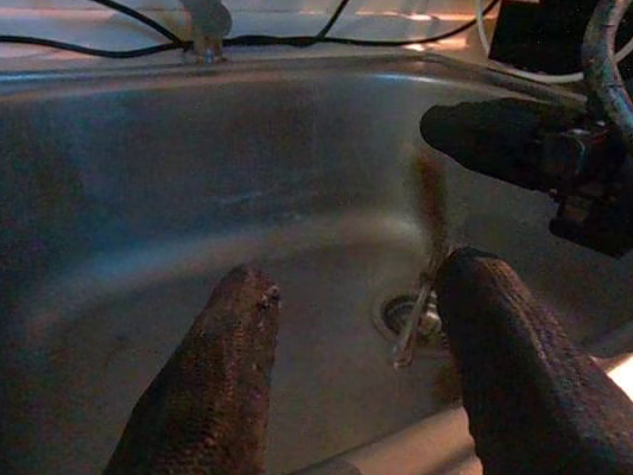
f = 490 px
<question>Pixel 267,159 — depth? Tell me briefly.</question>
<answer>Depth: 48.0 cm.</answer>
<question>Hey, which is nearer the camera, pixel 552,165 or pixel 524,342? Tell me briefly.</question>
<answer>Going with pixel 524,342.</answer>
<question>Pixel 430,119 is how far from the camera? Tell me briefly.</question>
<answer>It's 24.7 cm away.</answer>
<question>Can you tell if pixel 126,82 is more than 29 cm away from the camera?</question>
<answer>yep</answer>
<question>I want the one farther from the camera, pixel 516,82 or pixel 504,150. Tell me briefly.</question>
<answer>Pixel 516,82, I'd say.</answer>
